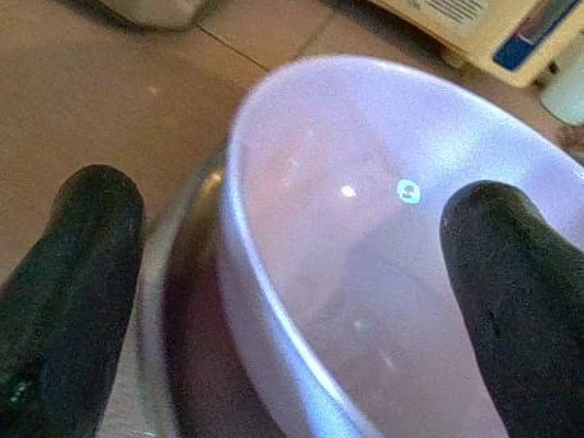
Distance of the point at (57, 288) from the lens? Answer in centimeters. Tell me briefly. Approximately 6.4 cm.
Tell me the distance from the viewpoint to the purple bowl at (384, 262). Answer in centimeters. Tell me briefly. That's 18.2 cm.
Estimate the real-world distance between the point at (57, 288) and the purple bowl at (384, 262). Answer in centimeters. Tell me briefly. Close to 13.4 cm.
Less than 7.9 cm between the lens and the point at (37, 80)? Nope
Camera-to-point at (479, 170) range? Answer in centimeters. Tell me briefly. Looks like 17.9 cm.
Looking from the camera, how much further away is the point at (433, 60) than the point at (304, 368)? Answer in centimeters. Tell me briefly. The point at (433, 60) sits 26.3 cm further back.
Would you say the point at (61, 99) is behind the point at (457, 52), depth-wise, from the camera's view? Nope
